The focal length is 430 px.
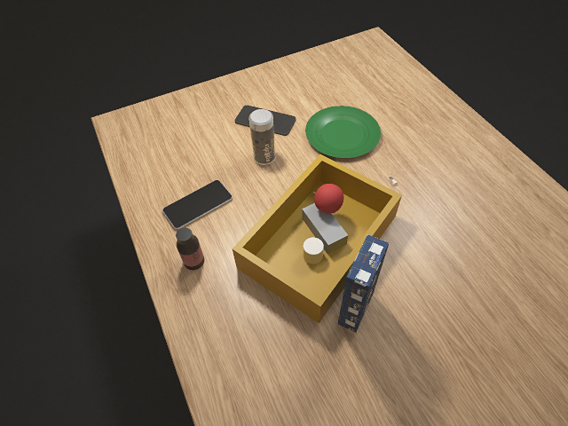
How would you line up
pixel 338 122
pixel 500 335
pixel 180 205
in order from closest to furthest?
1. pixel 500 335
2. pixel 180 205
3. pixel 338 122

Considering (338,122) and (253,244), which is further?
(338,122)

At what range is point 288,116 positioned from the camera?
1.131 meters

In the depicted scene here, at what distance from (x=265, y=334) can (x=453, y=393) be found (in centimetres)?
33.4

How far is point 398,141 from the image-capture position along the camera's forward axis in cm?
107.9

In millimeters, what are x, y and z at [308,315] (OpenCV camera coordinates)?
(46, 192, 811)

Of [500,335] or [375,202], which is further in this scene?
[375,202]

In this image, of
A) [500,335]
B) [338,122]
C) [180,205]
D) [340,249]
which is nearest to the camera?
[500,335]

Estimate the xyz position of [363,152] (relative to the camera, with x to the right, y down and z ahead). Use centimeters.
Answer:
(19.1, -14.6, 104.1)

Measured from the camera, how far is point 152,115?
1.160 meters

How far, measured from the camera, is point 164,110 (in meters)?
1.171

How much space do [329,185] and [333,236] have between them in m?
0.102

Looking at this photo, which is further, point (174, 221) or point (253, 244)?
point (174, 221)

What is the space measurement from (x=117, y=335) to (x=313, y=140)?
1.028 metres

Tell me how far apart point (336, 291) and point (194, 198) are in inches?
15.38

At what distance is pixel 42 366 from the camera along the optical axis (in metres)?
1.491

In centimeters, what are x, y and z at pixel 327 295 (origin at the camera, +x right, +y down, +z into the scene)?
(7.7, 14.3, 75.8)

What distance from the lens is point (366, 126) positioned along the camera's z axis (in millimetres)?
1101

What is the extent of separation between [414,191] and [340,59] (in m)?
0.523

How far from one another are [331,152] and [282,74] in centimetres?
34.3

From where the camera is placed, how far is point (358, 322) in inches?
29.75

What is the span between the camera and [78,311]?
1.610m

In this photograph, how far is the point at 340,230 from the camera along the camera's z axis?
0.881 meters
